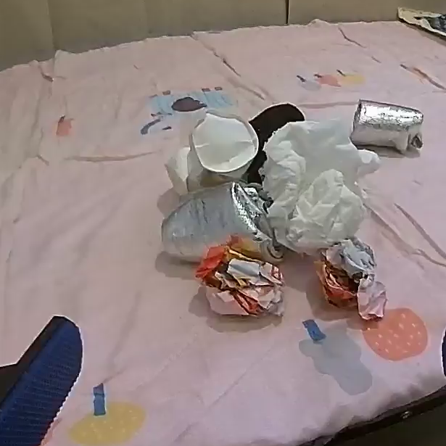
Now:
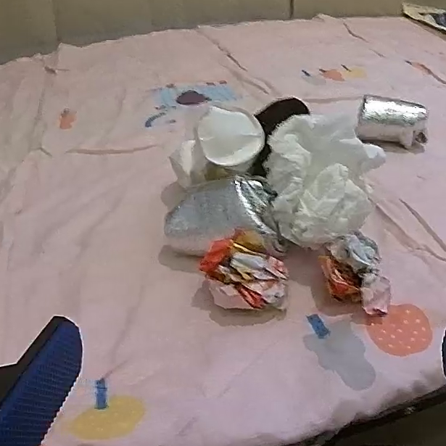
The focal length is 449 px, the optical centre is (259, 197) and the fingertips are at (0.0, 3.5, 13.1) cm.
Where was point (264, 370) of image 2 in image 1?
[261, 375]
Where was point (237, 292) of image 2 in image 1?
[233, 298]
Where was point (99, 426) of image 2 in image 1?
[98, 432]
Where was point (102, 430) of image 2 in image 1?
[101, 436]
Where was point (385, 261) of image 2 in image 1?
[380, 266]
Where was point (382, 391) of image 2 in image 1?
[379, 396]
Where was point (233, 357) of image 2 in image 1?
[230, 363]
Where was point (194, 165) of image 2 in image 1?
[190, 172]
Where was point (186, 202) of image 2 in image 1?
[183, 209]
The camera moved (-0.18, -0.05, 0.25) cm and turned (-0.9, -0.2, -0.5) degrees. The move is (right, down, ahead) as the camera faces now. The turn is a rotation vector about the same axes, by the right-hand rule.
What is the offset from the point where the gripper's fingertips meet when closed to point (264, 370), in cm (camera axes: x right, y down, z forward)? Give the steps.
Same point in image 1: (261, 375)
Lens distortion: too large to triangulate
Estimated depth ≈ 24.8 cm
Right of the camera ≈ 0.3 cm
Down from the camera ≈ 10.1 cm
Offset = (right, down, depth) - fingertips = (0.3, 10.1, 24.8) - (0.0, 3.5, 13.1) = (0.3, 6.6, 11.7) cm
If I closed now, would that point be between the fingertips? no
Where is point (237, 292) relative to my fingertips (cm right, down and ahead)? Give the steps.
Same point in image 1: (233, 298)
Lens distortion: small
With the camera's turn undone = (233, 298) rotated by (0.9, 0.2, 0.5) degrees = (234, 290)
Shift in x = 234 - 237 = -3 px, too small to triangulate
Estimated depth ≈ 28.1 cm
Right of the camera ≈ -1.4 cm
Down from the camera ≈ 6.1 cm
Offset = (right, down, depth) - fingertips = (-1.4, 6.1, 28.1) - (0.0, 3.5, 13.1) = (-1.4, 2.6, 15.0) cm
If I closed now, would that point be between the fingertips? no
